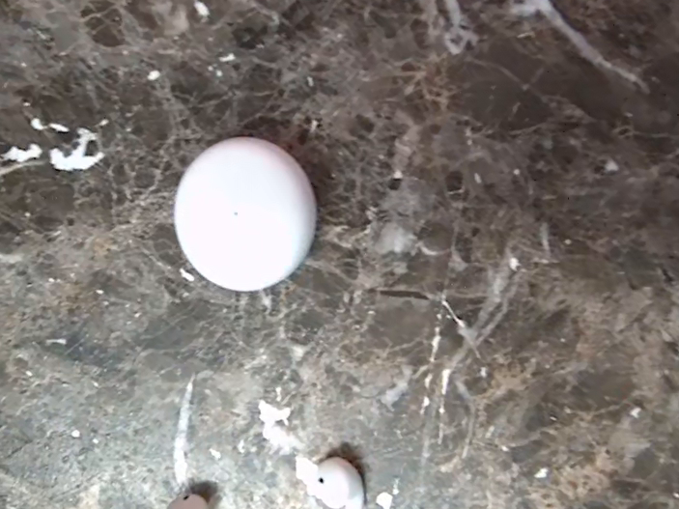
distance camera pixel (607, 158)
Report lengths in cm.
=> 22.2 cm.
Taking depth into account, what's the distance between pixel (106, 317) and pixel (415, 312) in cm?
=> 11.8 cm.
Distance of pixel (61, 106) relative to pixel (607, 158) in cm?
=> 20.2 cm.
Please tell me the depth of pixel (415, 312) as seen from the camera. Report lengths in cm.
=> 23.4 cm.
What's the depth to pixel (219, 214) in cm?
=> 22.2 cm.
What's the camera depth reading for pixel (500, 95) in cm?
=> 22.7 cm.
